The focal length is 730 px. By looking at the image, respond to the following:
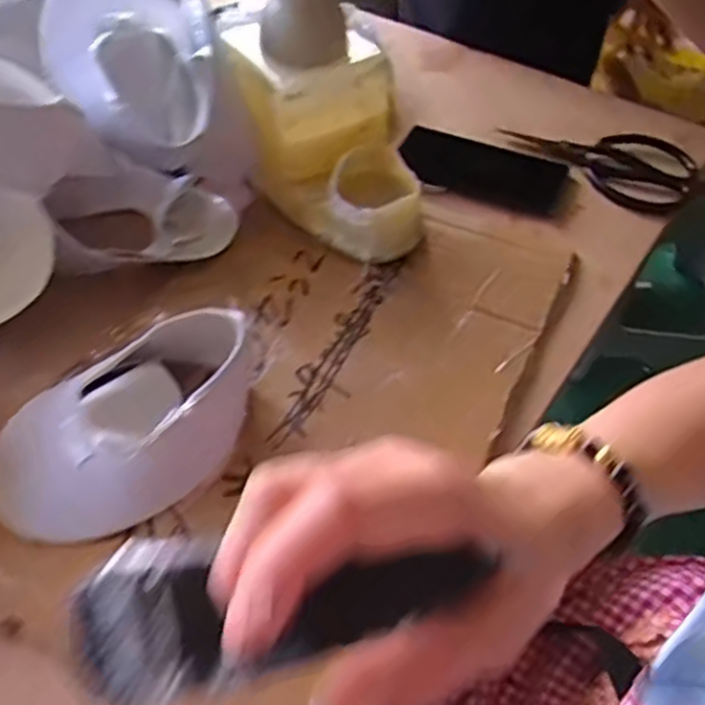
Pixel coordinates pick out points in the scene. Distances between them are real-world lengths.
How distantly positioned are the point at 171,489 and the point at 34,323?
18.8 cm

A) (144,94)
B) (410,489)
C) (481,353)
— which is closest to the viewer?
(410,489)

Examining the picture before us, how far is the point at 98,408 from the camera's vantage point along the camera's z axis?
0.451m

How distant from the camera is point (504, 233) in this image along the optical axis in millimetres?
607

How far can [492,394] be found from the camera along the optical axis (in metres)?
0.497

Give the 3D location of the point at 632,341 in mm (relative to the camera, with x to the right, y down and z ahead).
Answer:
(527, -22, 1369)

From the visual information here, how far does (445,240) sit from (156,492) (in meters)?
0.304

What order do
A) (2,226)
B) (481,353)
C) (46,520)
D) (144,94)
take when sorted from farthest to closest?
1. (144,94)
2. (481,353)
3. (2,226)
4. (46,520)

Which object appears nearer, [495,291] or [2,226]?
[2,226]

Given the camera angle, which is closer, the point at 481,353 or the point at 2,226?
the point at 2,226

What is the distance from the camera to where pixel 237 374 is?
0.503 metres

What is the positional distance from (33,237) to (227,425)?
0.561ft

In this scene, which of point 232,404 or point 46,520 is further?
point 232,404

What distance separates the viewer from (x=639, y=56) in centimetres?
105.0

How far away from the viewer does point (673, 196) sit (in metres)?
0.637

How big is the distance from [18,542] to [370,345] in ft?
0.817

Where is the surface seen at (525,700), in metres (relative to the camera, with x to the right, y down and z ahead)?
(0.115, 0.231, 0.493)

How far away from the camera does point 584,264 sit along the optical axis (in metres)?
0.588

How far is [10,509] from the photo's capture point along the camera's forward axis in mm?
426

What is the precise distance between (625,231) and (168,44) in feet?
1.340

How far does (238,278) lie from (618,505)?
36.7 centimetres

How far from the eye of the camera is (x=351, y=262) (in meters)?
0.578

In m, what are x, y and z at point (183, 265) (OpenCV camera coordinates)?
(-0.131, -0.068, 0.572)
